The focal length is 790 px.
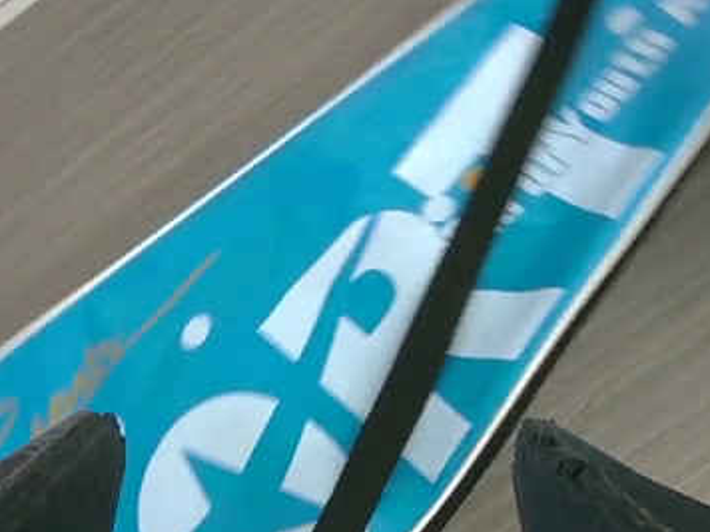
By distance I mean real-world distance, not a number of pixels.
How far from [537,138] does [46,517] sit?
0.265 metres

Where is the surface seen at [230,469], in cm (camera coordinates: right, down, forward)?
(-5.2, 8.4, 31.7)

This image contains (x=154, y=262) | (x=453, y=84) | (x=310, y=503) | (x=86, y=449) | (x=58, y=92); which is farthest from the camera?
(x=58, y=92)

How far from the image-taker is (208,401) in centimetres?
33.4

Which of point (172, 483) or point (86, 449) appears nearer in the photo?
point (86, 449)

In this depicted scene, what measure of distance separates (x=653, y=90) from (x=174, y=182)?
244mm

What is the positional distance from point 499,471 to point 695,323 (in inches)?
4.24

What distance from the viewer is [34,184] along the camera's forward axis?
17.67 inches

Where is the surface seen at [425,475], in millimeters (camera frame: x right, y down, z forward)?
(27, 79, 292)

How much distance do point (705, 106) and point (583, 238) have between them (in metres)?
0.066

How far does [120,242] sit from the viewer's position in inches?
16.72

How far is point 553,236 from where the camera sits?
0.306 m

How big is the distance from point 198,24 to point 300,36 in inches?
2.47

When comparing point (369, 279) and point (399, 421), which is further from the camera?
point (369, 279)

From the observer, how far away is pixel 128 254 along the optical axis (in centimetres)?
42.0

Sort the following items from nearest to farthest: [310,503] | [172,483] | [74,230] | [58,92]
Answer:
[310,503] → [172,483] → [74,230] → [58,92]

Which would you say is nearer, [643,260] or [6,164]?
[643,260]

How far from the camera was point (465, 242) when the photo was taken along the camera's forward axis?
12.64 inches

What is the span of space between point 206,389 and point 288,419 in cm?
4.3

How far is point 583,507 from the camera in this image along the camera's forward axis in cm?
10.8

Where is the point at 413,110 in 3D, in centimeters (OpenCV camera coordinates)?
(2.6, -6.8, 35.6)

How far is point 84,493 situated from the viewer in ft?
0.402

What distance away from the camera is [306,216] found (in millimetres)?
355
